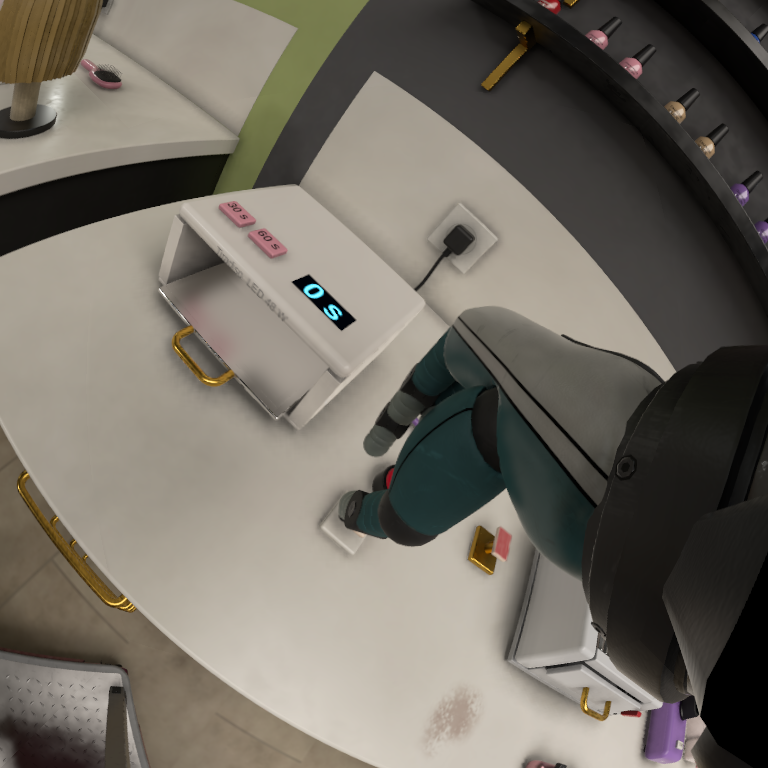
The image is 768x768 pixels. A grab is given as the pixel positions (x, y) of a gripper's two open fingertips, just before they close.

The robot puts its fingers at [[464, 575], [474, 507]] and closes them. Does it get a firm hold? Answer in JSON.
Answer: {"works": false, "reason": "misses"}

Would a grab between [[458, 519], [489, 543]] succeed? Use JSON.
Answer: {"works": false, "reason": "finger_hits_object"}

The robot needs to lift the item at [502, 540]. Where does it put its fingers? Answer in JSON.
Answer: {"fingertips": [[484, 582], [488, 515]]}

